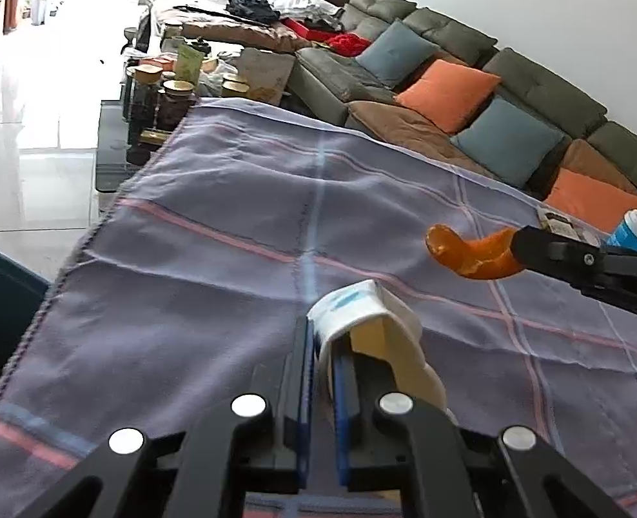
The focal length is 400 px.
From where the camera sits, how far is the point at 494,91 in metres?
1.68

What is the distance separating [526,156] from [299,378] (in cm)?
167.8

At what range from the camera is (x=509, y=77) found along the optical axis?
168.0 cm

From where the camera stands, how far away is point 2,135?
1.33m

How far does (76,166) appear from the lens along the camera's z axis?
53.84 inches

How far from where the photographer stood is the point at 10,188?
1.15m

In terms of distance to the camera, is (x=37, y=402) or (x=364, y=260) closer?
(x=37, y=402)

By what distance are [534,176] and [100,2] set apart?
14.757ft

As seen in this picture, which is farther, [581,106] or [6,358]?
[581,106]

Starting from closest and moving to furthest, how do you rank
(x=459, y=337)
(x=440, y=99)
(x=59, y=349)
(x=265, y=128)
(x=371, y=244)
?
(x=59, y=349) < (x=459, y=337) < (x=371, y=244) < (x=265, y=128) < (x=440, y=99)

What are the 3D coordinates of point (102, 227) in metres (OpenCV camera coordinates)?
(-0.129, -0.017, 0.212)

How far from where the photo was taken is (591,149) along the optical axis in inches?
52.78

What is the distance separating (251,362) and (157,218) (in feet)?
0.37

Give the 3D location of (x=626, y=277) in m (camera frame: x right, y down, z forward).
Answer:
(0.138, 0.012, 0.139)

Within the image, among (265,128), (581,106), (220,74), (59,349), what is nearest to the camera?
(59,349)

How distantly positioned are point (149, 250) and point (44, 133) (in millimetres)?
1792

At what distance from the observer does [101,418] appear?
5.33 inches

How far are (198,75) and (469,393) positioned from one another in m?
1.09

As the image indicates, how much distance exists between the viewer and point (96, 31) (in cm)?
258.4

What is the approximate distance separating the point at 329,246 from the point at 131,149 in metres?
0.81

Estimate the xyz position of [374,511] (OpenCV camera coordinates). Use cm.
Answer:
(2.5, 11.4, 15.1)

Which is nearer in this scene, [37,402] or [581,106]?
[37,402]

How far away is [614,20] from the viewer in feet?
4.20
